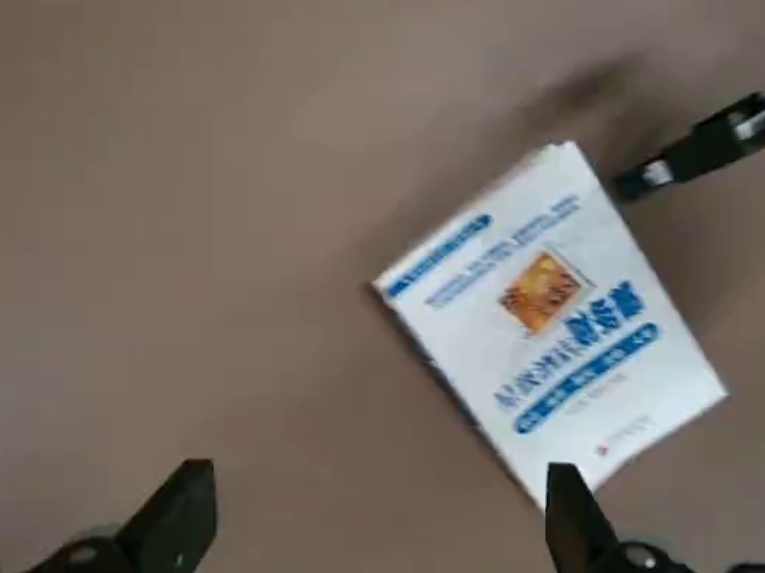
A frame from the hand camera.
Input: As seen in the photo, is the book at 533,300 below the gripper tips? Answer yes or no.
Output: no
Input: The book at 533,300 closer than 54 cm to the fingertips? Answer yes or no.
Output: yes
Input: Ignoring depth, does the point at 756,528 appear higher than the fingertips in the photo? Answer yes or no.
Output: no
